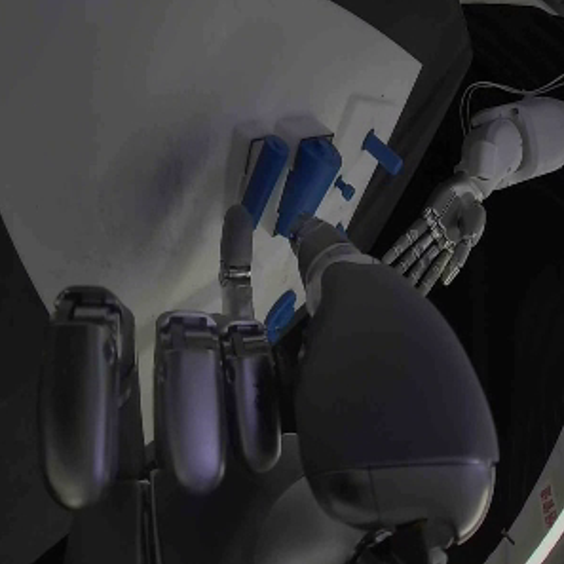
1. Which is closer to where the photo was taken from, the point at (401, 44) or the point at (177, 52)? Use a full sentence.
Out of the point at (401, 44) and the point at (177, 52), closest to the camera is the point at (177, 52).
2. camera to the point at (57, 198) longer than camera to the point at (477, 65)? Write 1 for yes and 0 for no.
0
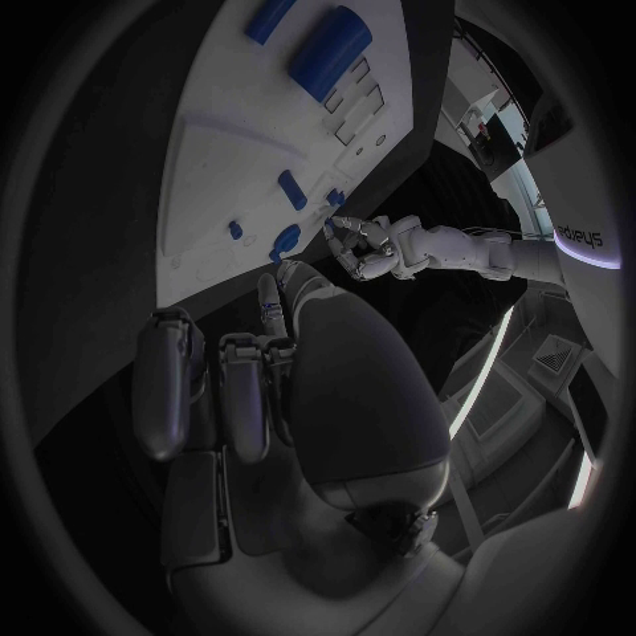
3. Which is closer to where the photo was taken from, the point at (247, 195) or the point at (347, 164)? Use a full sentence.
Out of the point at (247, 195) and the point at (347, 164), closest to the camera is the point at (247, 195).
4. camera to the point at (349, 131) longer than camera to the point at (376, 153)? Write 1 for yes and 0 for no.
0
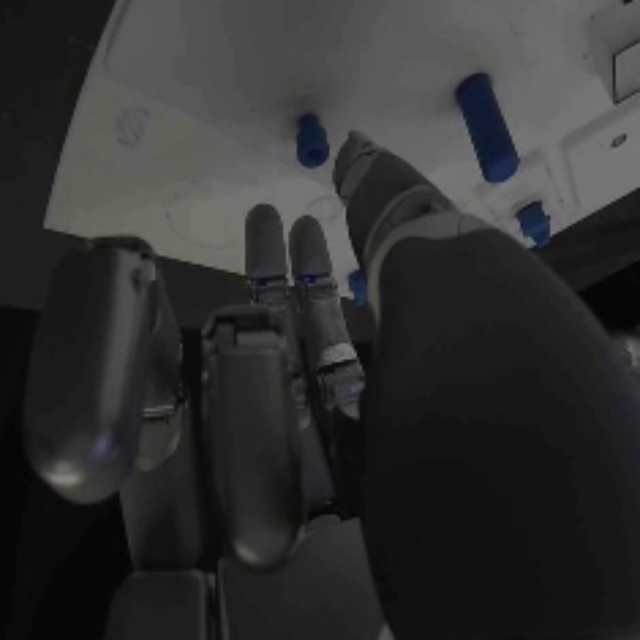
5. Which is closer to where the photo was taken from, the point at (592, 4) or the point at (532, 186)? Use a full sentence.
Out of the point at (592, 4) and the point at (532, 186), closest to the camera is the point at (592, 4).
